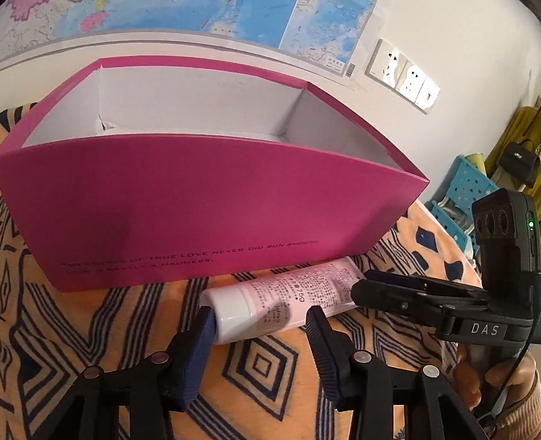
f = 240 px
The orange cloth at [269, 412] is how far from the camera?
[A] 0.104 m [B] 0.067 m [C] 0.159 m [D] 0.244 m
Answer:
A
For the point at [101, 256] and the point at [108, 106], which is farther from the camera?
[A] the point at [108, 106] [B] the point at [101, 256]
Answer:
A
Need to know the nearer one: the pink tube at [280, 301] or the magenta box at [198, 209].
[A] the pink tube [B] the magenta box
Answer:
B
depth from camera for the point at [225, 253]
[A] 0.247 m [B] 0.146 m
Answer:
B
Estimate depth: the blue basket at [462, 186].
[A] 0.303 m [B] 0.657 m [C] 0.446 m [D] 0.966 m
Answer:
B
